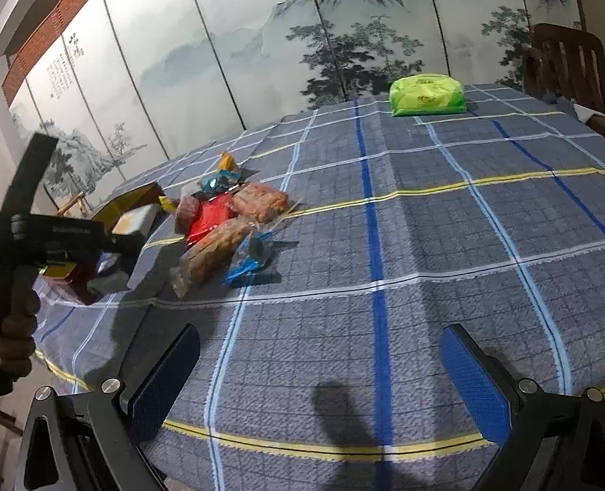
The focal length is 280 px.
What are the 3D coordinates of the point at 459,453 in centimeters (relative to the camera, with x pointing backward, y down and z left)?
(-8.9, 9.7, -7.0)

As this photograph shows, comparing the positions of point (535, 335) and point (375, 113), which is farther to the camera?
point (375, 113)

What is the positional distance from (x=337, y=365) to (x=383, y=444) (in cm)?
5.5

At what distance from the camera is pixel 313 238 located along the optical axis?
250 mm

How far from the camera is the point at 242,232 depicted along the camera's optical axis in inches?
10.62

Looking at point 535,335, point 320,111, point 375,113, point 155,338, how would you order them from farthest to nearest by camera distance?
point 320,111 > point 375,113 > point 155,338 > point 535,335

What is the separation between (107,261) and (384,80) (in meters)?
1.186

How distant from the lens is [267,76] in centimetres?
106.8

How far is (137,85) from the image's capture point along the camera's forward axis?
1129 mm

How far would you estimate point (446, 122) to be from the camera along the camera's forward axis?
1.235ft

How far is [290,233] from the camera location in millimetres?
268

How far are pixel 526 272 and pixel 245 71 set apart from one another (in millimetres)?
1278

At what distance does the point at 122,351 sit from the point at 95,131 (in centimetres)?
183.7

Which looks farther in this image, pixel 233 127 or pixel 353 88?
pixel 233 127

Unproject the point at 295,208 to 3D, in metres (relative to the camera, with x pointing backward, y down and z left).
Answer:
(-0.300, -0.040, 0.007)

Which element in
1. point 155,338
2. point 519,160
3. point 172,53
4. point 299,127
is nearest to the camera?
point 155,338

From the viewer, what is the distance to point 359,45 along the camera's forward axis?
0.927 metres

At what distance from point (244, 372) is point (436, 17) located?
4.440 ft

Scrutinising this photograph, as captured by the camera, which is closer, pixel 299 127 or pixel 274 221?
pixel 274 221

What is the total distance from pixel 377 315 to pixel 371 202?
132 millimetres

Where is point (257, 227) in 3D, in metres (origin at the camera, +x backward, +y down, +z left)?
(-0.283, -0.018, 0.046)

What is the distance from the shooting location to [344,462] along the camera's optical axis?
0.106 meters

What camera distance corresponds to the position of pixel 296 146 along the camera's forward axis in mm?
465
